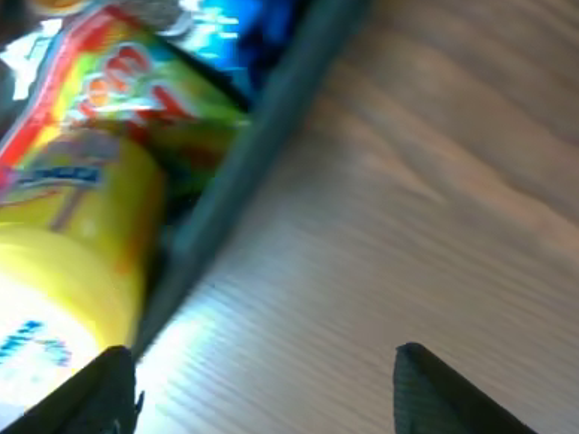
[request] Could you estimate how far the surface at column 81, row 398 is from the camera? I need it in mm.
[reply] 69 mm
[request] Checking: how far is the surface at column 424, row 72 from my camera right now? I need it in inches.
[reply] 7.7 in
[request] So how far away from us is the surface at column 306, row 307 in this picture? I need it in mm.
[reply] 231 mm
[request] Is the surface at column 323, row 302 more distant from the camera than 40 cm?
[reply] no
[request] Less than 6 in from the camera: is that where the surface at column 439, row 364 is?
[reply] yes
